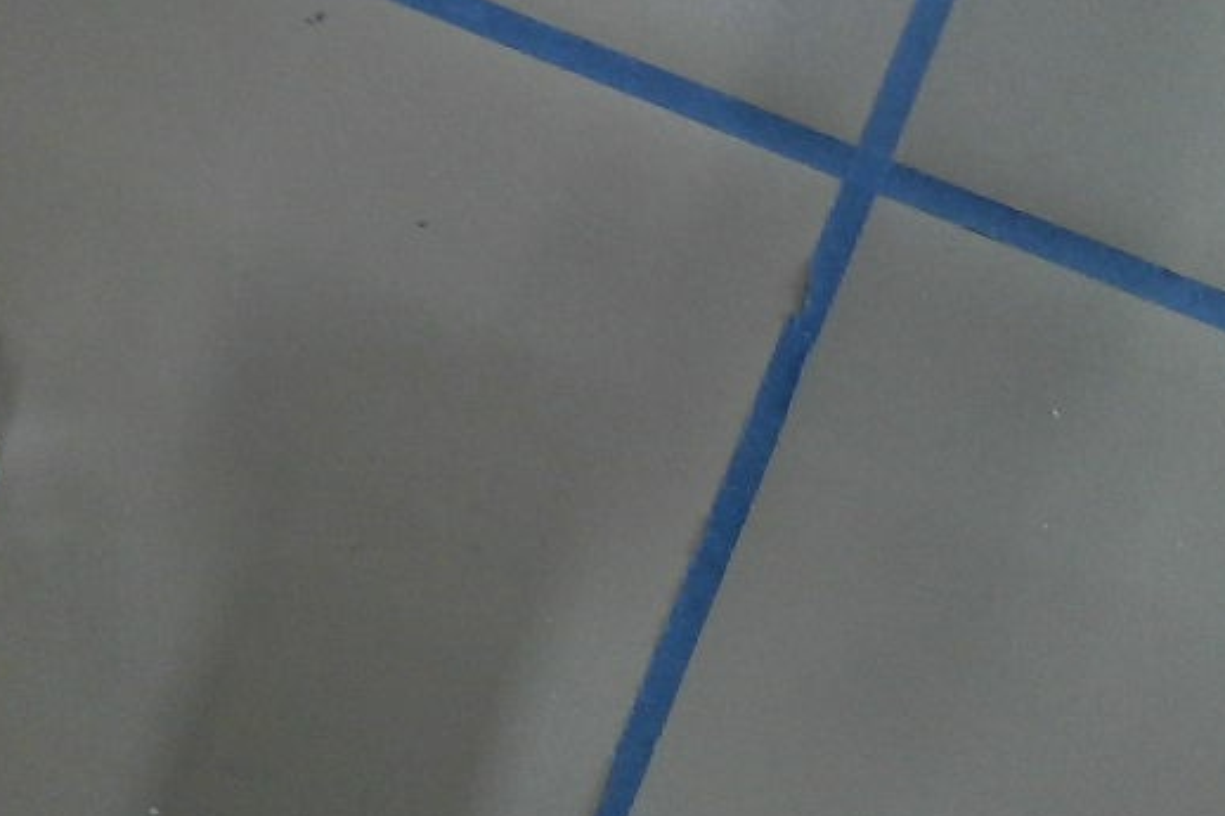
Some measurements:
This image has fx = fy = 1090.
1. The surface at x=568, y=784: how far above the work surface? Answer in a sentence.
It's 0.0 cm up.
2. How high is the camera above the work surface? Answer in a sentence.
The camera is at 30.9 cm.
